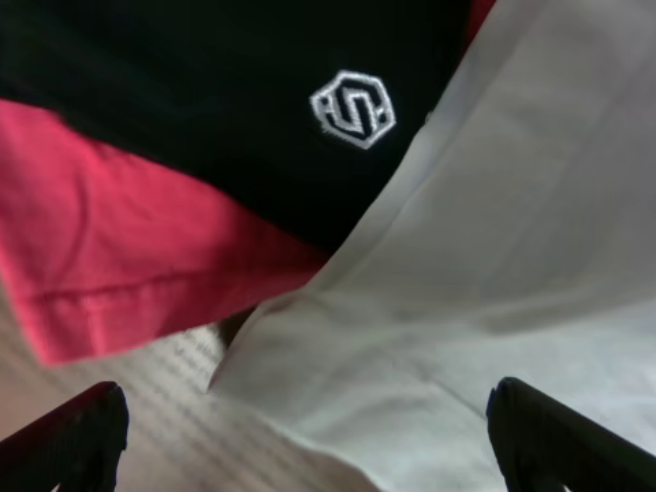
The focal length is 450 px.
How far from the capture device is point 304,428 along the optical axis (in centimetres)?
12.6

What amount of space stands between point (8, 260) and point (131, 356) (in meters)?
0.042

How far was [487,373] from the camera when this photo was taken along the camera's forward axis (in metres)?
0.124

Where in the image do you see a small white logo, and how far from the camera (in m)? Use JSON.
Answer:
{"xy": [354, 105], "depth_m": 0.106}

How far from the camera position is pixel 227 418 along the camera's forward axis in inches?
4.99

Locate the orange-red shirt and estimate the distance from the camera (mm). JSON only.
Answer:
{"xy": [101, 260], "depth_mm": 115}

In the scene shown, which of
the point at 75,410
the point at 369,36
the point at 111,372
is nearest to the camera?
the point at 75,410

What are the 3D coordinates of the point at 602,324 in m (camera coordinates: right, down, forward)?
(0.074, 0.021, 0.122)

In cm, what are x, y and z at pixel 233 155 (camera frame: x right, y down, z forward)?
(-2.4, -2.3, 11.1)

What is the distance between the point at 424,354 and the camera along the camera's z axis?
123mm

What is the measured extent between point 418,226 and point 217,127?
0.185ft

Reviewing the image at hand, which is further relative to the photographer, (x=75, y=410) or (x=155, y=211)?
(x=155, y=211)

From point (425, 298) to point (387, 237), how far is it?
2.0cm

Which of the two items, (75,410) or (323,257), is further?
(323,257)

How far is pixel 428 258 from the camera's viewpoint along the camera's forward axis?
118 millimetres

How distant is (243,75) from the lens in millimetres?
105

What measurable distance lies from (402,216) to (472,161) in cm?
2.2

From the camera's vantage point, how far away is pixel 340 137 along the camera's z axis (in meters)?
0.108

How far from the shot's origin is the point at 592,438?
7.1 cm
